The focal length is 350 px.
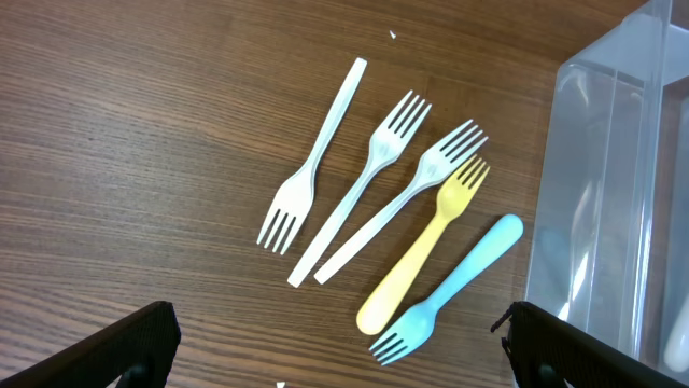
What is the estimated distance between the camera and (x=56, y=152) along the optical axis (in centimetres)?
23.4

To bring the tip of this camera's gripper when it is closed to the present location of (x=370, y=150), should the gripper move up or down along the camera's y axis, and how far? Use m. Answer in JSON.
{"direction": "up", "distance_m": 0.068}

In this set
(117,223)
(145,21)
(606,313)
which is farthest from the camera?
(145,21)

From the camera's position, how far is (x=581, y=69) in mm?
290

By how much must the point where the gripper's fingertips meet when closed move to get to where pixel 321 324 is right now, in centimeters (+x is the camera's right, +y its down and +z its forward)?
(-1.6, 5.9, 15.4)

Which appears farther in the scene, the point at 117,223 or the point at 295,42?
the point at 295,42

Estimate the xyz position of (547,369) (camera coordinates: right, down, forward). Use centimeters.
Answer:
(4.7, 4.0, 8.0)

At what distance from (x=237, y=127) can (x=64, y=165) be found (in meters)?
0.12

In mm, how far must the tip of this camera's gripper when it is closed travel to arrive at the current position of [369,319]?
163

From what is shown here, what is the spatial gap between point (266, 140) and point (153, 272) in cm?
11.9

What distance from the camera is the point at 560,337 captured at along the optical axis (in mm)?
73

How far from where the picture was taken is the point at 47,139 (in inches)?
9.22

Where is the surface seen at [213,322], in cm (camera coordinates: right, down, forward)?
(-8.9, 8.7, 23.7)

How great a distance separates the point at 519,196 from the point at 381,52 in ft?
0.54

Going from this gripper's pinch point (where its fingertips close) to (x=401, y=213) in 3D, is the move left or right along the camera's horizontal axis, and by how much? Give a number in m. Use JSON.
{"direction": "right", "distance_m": 0.044}

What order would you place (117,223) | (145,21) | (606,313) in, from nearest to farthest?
(606,313)
(117,223)
(145,21)

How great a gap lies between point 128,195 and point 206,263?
71mm

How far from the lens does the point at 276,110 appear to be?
0.27 m

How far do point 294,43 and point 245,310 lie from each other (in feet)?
0.67

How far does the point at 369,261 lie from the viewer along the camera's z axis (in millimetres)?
262

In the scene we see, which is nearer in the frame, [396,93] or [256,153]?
[256,153]

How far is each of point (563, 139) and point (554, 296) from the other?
0.423 ft

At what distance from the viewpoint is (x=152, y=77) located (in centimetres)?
25.2

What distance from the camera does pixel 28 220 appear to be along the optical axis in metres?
0.23

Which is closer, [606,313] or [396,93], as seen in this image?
[606,313]

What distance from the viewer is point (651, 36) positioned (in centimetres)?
22.4

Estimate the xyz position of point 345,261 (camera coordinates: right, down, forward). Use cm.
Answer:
(0.0, 4.9, 25.7)
